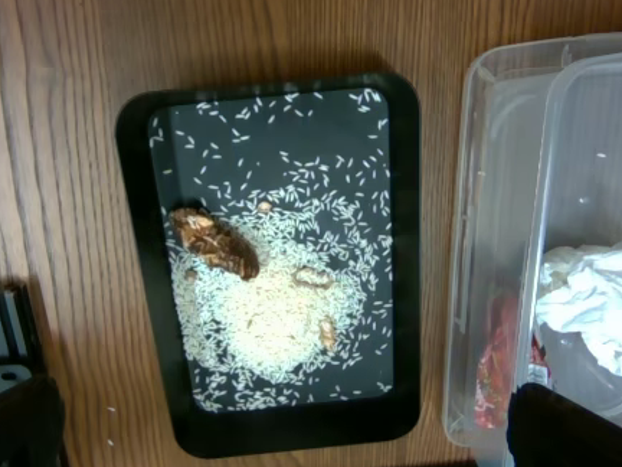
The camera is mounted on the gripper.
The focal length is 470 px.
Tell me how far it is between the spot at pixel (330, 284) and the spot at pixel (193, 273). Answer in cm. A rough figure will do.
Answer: 10 centimetres.
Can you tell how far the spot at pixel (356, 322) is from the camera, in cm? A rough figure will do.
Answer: 37 centimetres.
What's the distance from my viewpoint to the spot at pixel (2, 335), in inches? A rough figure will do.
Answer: 13 inches.
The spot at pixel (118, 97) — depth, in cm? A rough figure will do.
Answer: 31 centimetres.
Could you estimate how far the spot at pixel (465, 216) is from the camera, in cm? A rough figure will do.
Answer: 35 centimetres.
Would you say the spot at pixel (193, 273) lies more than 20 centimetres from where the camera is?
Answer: Yes.
